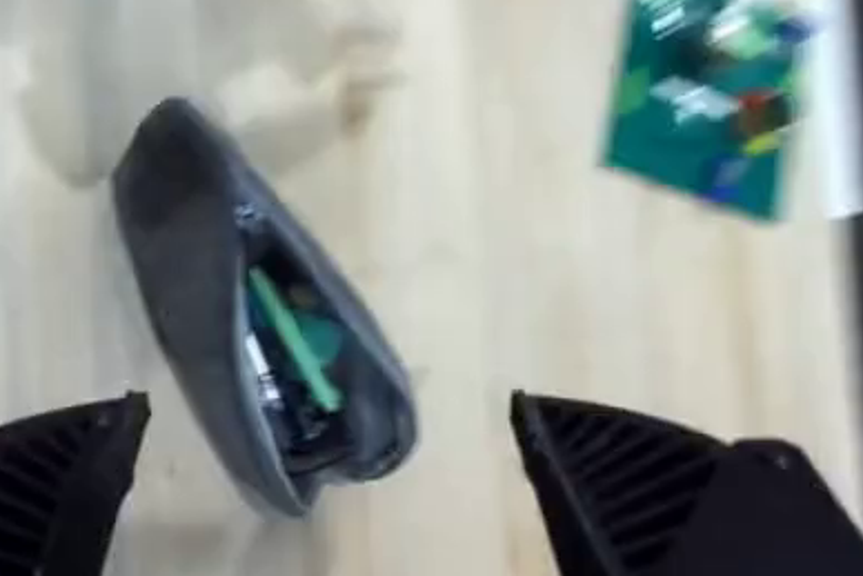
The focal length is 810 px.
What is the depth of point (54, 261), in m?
0.458
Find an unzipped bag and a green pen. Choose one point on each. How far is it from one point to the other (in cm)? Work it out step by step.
Unzipped bag: at (183, 210), depth ≈ 41.6 cm
Green pen: at (301, 341), depth ≈ 45.9 cm
Offset across the image ≈ 9.0 cm
Depth offset = 45.9 − 41.6 = 4.3 cm
Distance = √(offset across the image² + depth offset²) = √(9.0² + 4.3²) = 10.0 cm
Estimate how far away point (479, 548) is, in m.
0.522
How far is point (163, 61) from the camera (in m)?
0.486
